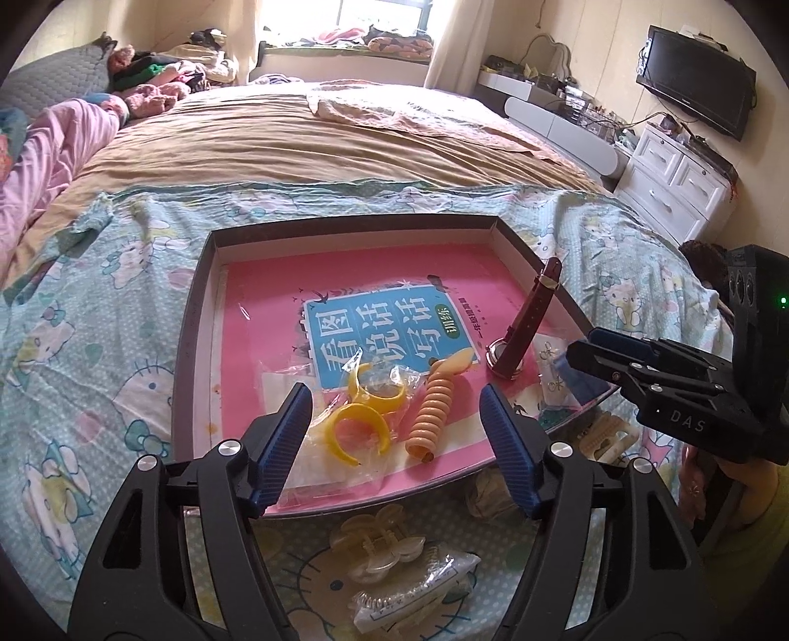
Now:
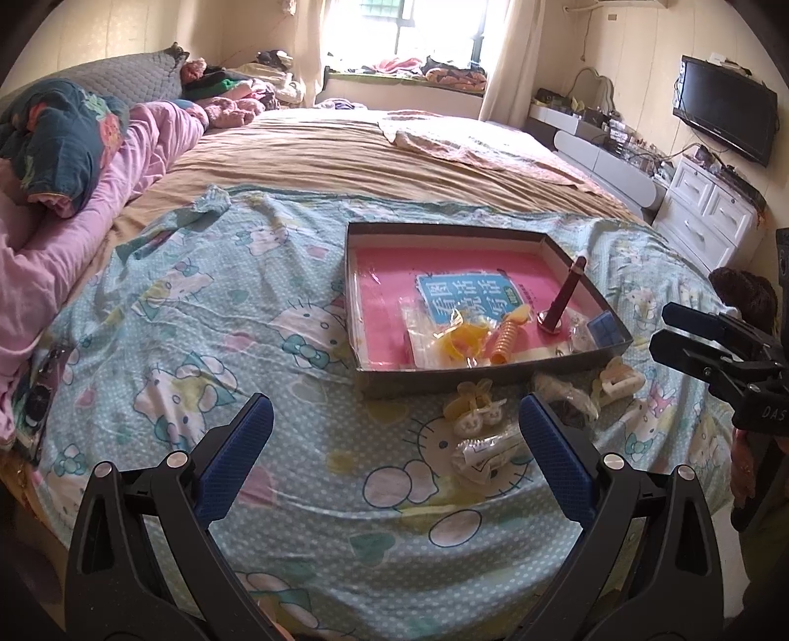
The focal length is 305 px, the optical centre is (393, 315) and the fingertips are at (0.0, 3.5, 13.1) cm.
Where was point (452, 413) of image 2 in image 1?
[342, 551]
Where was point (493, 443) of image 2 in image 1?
[402, 604]
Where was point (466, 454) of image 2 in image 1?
[360, 622]
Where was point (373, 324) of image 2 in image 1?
[232, 396]
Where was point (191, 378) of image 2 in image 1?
[53, 479]
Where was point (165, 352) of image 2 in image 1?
[32, 441]
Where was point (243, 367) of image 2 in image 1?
[94, 466]
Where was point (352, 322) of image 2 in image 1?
[194, 399]
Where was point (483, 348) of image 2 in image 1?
[393, 433]
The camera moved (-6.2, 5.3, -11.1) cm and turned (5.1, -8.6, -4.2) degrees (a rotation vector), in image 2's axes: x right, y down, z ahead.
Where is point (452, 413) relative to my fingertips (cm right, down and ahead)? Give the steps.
Same point in image 1: (342, 551)
Lens distortion: too large to triangulate
Estimated depth ≈ 22.0 cm
Right of the camera ≈ 4.4 cm
Down from the camera ≈ 7.5 cm
From the fingertips = (right, down, depth) − fingertips = (4.4, 7.5, 22.0) − (0.0, 3.5, 13.1) = (4.4, 4.0, 8.9) cm
Between the fingers? no
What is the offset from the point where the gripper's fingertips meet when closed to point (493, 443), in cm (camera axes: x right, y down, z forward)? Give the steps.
Same point in image 1: (402, 604)
Lens distortion: too large to triangulate
Estimated depth ≈ 18.9 cm
Right of the camera ≈ 6.9 cm
Down from the camera ≈ 8.9 cm
From the fingertips = (right, down, depth) − fingertips = (6.9, 8.9, 18.9) − (0.0, 3.5, 13.1) = (6.9, 5.4, 5.8) cm
Between the fingers? no
